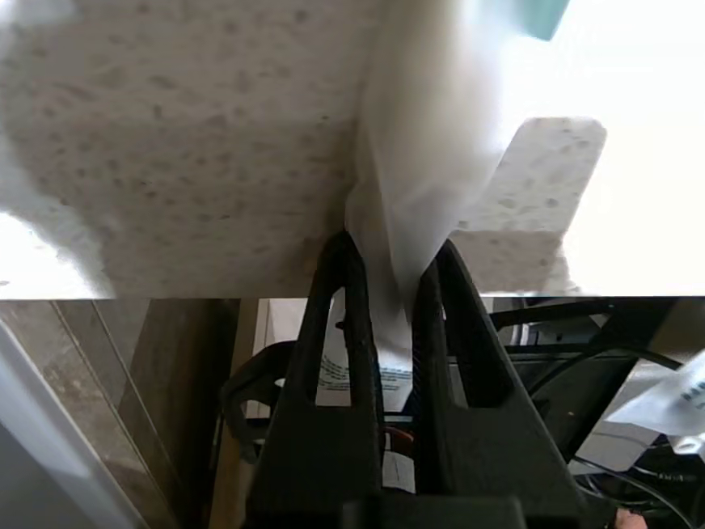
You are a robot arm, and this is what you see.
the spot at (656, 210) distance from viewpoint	13 centimeters
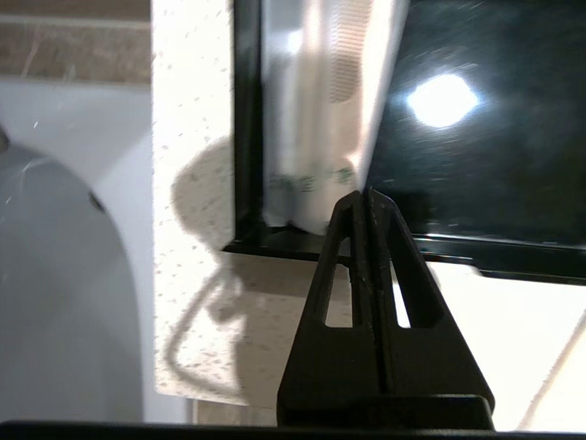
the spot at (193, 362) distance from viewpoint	27 centimeters
